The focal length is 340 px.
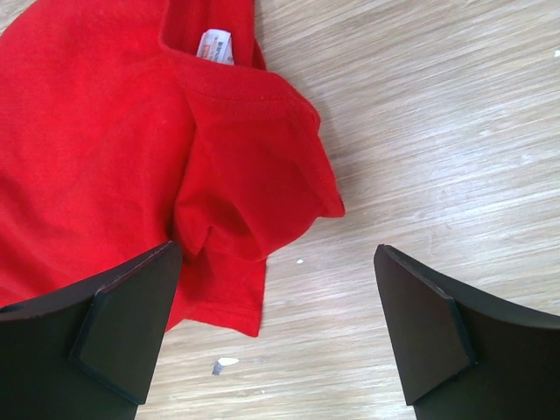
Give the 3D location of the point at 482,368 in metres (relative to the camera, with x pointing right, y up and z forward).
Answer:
(0.041, -0.033, 0.069)

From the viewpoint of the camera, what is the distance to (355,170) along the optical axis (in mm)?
212

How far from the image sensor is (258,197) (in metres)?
0.194

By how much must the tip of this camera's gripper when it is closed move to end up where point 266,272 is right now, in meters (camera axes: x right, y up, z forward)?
(-0.008, -0.026, 0.090)

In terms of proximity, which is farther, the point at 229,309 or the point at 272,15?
the point at 229,309

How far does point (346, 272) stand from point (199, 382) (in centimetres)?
15.3

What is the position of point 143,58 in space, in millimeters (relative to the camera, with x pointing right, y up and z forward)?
(-84, 92, 206)

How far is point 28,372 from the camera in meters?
0.062

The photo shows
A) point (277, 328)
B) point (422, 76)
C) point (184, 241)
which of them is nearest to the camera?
point (422, 76)

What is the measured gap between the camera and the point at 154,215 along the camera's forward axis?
8.25 inches

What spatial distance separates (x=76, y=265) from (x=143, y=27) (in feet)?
0.544

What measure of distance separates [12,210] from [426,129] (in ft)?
0.937

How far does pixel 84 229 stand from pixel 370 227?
7.45 inches

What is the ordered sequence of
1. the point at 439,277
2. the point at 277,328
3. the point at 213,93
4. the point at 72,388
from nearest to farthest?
1. the point at 72,388
2. the point at 439,277
3. the point at 213,93
4. the point at 277,328

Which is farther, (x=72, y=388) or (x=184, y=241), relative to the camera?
(x=184, y=241)

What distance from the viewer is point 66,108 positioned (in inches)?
8.78

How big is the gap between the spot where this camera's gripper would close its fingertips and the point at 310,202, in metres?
0.059

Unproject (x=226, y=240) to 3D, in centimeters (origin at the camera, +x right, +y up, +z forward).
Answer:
(-3.4, -1.9, 20.9)

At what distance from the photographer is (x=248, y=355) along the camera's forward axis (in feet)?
0.849

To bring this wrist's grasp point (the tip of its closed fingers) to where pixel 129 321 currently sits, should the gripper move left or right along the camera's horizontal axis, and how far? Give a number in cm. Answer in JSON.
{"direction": "left", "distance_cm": 4.2}

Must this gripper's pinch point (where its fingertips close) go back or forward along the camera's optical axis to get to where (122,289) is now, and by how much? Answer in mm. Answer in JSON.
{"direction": "back", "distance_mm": 54}

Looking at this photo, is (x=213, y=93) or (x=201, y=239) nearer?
(x=213, y=93)

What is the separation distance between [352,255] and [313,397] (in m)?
0.117

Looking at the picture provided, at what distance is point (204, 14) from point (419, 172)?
0.505 feet

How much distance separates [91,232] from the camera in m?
0.226

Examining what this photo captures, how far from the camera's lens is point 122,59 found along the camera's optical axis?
20.8 cm

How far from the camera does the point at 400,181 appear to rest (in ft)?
0.684
